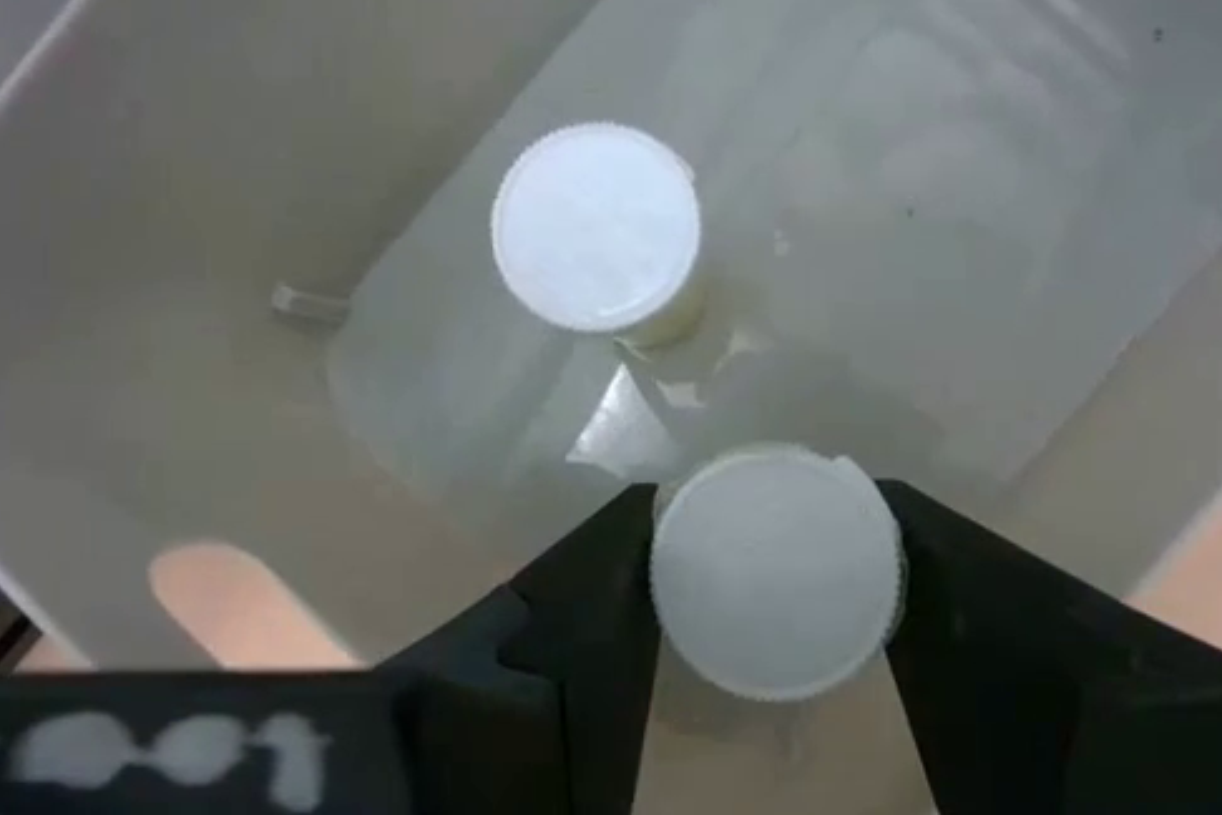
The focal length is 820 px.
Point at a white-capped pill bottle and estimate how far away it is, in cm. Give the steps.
Location: (778, 572)
Edges: (776, 443), (776, 703)
Size in pixels = 703 - 443 = 260 px
Physical size ≈ 2.9 cm
Depth = focal length · physical size / size in pixels = 820 · 2.9 / 260 = 9.1 cm
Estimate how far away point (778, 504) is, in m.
0.092
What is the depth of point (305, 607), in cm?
11.3
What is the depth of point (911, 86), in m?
0.156
